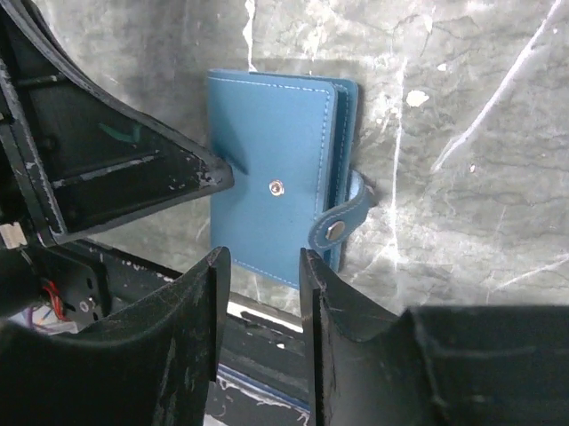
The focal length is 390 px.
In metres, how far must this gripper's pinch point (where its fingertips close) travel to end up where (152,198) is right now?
0.065

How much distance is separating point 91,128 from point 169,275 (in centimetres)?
14.9

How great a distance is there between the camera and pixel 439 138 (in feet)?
0.546

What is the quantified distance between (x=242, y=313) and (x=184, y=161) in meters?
0.122

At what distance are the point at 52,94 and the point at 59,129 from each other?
0.013 m

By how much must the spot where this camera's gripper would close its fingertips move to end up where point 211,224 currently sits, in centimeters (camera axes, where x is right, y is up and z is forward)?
(-3.5, 1.1, 7.6)

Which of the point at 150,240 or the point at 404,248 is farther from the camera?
the point at 150,240

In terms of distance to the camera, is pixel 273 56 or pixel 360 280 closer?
pixel 273 56

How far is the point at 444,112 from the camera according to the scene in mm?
162

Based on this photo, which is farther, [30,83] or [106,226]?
[106,226]

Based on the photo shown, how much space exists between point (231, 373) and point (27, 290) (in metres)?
0.198

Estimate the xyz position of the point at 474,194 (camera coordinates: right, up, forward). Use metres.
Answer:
(0.082, 0.008, 0.168)

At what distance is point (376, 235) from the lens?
0.195 metres

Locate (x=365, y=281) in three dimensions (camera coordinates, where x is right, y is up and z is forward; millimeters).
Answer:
(44, -37, 207)

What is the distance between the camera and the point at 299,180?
0.608ft

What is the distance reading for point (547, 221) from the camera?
0.519 feet

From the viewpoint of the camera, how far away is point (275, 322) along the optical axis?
247 millimetres

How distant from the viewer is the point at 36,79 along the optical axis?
0.462 ft

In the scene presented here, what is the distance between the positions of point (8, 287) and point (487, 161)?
363 mm

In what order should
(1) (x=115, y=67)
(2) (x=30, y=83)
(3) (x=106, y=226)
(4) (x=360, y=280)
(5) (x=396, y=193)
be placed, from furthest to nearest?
(1) (x=115, y=67)
(4) (x=360, y=280)
(5) (x=396, y=193)
(3) (x=106, y=226)
(2) (x=30, y=83)

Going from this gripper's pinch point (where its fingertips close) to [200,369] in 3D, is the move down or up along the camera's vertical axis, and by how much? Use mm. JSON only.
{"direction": "down", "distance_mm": 26}

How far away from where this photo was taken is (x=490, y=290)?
17.8 centimetres

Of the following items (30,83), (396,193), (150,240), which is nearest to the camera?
(30,83)

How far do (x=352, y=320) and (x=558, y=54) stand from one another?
13.1 cm

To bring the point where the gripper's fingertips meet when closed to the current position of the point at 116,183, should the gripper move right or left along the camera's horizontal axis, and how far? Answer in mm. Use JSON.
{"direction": "left", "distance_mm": 66}

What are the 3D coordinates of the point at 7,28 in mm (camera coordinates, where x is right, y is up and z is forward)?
(-100, 66, 135)

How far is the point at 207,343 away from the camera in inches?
4.66
